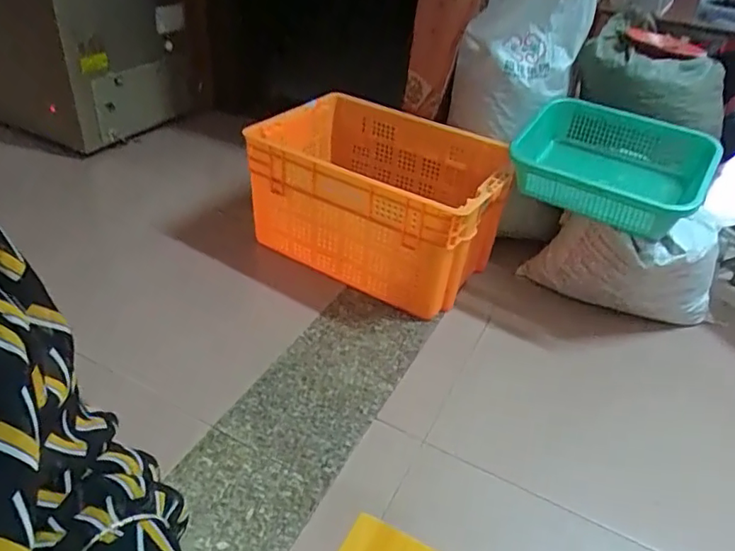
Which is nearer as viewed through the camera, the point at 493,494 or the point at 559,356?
the point at 493,494

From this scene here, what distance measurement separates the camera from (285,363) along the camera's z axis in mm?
1186

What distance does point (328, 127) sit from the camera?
1.466 metres

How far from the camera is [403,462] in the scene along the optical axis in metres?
1.078

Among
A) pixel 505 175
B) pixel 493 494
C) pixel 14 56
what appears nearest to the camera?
pixel 493 494

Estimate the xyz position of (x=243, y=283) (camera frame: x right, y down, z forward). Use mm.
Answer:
(-322, 21, 1464)

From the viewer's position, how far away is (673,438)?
1230 millimetres

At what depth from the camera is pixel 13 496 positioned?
0.644 feet

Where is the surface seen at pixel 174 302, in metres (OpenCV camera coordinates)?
(-0.523, 0.074, 1.531)

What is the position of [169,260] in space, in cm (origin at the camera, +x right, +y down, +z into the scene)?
(-54.0, -4.2, 154.0)

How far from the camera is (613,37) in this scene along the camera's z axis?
176.1 centimetres

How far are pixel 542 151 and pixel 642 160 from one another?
25.6cm

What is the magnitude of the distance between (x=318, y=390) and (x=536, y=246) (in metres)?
0.838

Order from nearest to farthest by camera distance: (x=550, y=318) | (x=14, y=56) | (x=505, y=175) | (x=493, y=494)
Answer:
(x=493, y=494) < (x=505, y=175) < (x=550, y=318) < (x=14, y=56)

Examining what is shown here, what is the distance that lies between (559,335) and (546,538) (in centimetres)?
53.1

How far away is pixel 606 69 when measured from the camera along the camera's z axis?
4.987 feet

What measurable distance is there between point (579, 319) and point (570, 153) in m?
0.457

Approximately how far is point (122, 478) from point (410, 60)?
1390 millimetres

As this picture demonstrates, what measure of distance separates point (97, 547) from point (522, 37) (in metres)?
1.445

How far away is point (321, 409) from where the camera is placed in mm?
1107

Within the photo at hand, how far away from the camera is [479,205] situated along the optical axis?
1180 millimetres

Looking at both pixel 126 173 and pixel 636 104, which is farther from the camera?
pixel 126 173

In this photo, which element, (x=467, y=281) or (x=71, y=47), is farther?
(x=71, y=47)
